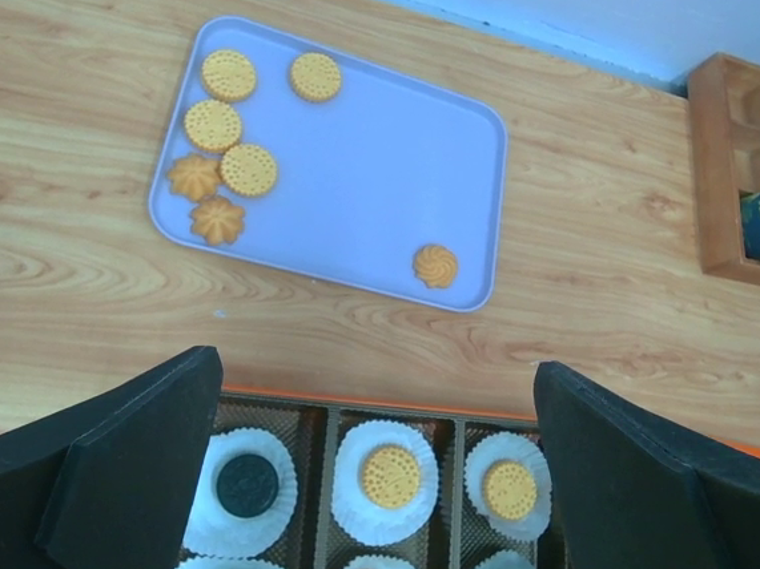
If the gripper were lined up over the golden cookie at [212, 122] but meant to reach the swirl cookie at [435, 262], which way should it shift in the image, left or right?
right
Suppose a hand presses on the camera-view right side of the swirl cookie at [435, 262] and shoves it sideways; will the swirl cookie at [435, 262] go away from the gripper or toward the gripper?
toward the gripper
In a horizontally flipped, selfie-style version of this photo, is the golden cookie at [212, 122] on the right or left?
right
